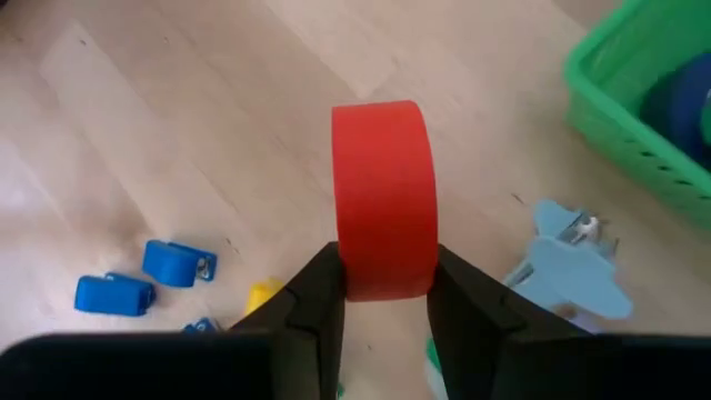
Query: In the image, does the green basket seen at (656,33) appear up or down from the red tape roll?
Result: Up
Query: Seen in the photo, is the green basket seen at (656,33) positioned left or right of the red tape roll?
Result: Right
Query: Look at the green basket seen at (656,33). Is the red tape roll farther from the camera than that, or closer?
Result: Closer
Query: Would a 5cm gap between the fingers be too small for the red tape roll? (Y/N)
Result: N
